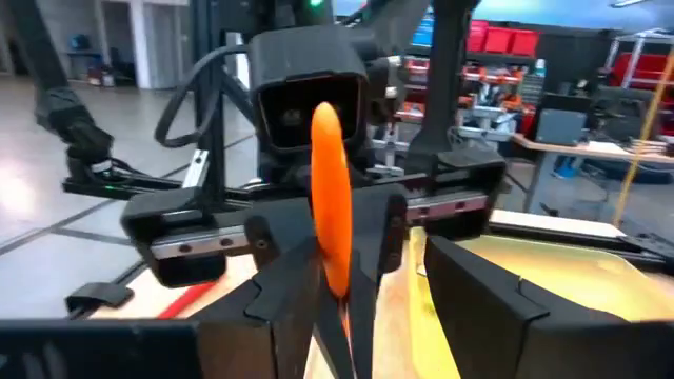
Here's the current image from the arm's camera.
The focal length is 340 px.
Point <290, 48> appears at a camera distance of 14 cm.
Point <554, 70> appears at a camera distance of 357 cm.
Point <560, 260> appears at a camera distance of 43 cm.
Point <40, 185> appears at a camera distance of 251 cm.
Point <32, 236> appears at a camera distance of 190 cm.
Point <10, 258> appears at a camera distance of 171 cm.
